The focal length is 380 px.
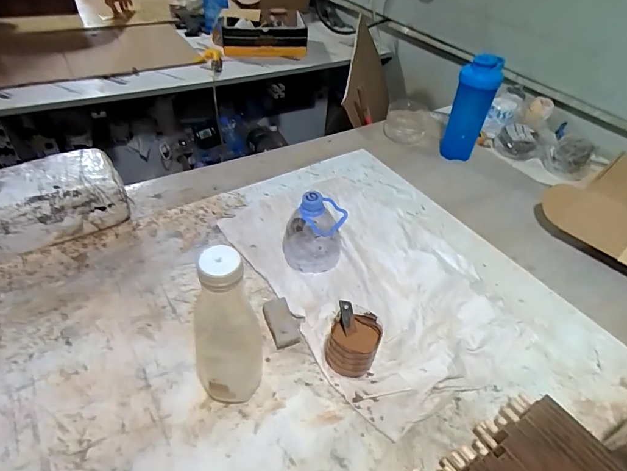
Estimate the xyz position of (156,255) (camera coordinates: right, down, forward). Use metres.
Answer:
(-0.267, 0.034, 0.653)

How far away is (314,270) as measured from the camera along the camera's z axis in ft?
2.115

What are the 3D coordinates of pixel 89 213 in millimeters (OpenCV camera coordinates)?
(-381, -37, 654)

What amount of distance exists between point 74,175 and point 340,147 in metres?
0.583

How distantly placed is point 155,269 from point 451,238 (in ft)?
1.736

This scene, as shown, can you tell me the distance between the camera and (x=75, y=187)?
630 mm

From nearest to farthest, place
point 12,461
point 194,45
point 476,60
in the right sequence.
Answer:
1. point 12,461
2. point 476,60
3. point 194,45

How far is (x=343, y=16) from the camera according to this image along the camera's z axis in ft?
5.762

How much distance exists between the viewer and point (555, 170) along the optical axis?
921 millimetres

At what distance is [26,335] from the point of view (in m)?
0.526

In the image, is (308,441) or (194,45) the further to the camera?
(194,45)

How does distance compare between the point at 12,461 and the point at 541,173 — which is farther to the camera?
the point at 541,173

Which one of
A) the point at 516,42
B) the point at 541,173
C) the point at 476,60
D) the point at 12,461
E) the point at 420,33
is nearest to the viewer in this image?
the point at 12,461

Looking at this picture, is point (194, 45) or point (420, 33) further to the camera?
point (194, 45)

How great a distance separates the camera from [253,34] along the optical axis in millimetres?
1493

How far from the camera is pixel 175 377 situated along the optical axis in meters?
0.497

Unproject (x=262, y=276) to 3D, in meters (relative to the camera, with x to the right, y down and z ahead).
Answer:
(-0.082, 0.067, 0.624)

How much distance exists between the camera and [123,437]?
1.446ft

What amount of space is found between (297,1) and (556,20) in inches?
53.64

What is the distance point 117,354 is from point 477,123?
2.748 feet

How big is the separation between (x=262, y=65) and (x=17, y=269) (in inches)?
46.17

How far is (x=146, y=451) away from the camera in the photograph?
1.418ft

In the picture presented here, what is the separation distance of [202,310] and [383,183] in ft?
1.846
